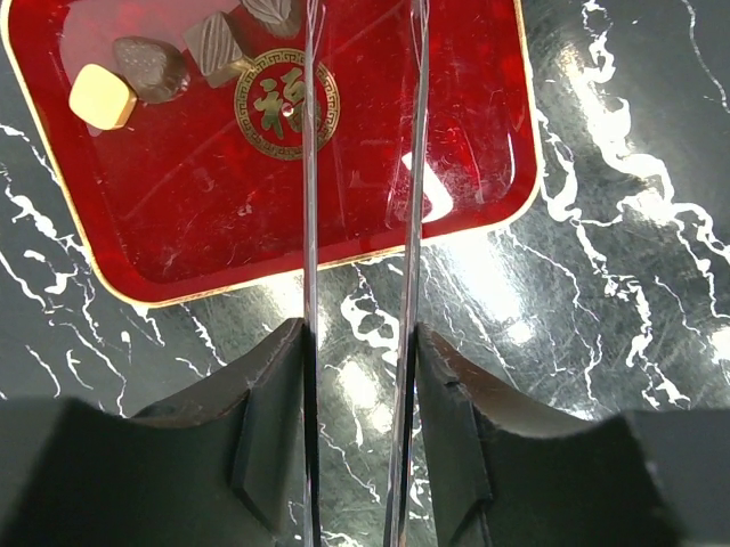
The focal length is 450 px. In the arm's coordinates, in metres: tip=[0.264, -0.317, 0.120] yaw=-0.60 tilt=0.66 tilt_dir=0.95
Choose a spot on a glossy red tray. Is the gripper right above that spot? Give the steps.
Glossy red tray: at (186, 205)
Spot straight below the gripper: (360, 272)
Error right in the image ~ -0.097 m
Error up in the image ~ 0.037 m
Image right, in the arm's axes = (cos(yaw), sin(yaw)) = (cos(-0.60), sin(-0.60)) = (0.825, -0.565)
Image up, in the arm's axes = (-sin(yaw), cos(yaw)) = (0.565, 0.825)
Move = error right * image right + error up * image up = -0.097 * (0.825, -0.565) + 0.037 * (0.565, 0.825) = (-0.059, 0.085) m
Target = tip + move = (0.264, -0.317) + (-0.059, 0.085) = (0.205, -0.232) m
Distance to move = sqrt((-0.059)**2 + 0.085**2) = 0.103 m
Lined up (within 0.02 m)? 0.103 >= 0.02, so no
